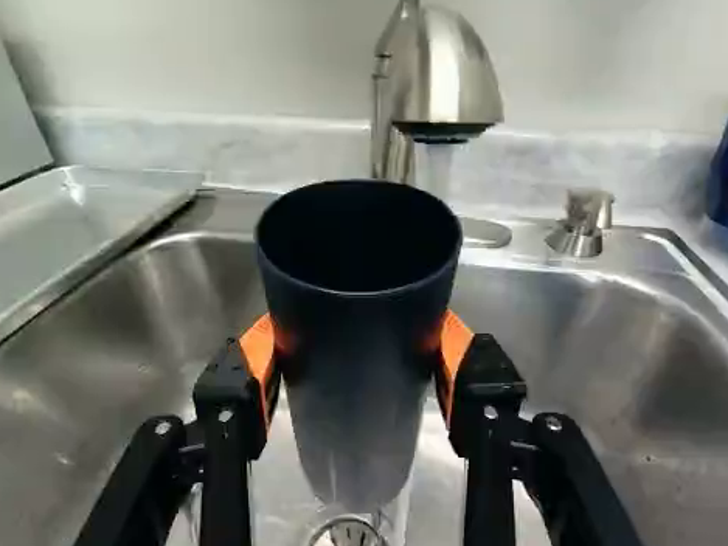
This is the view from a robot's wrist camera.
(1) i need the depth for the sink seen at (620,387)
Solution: Approx. 0.374 m.
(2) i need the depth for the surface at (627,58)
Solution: Approx. 0.382 m.
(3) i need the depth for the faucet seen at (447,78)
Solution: Approx. 0.150 m.
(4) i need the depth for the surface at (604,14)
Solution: Approx. 0.363 m.
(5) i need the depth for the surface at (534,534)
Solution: Approx. 0.361 m.
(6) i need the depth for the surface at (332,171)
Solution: Approx. 0.477 m.
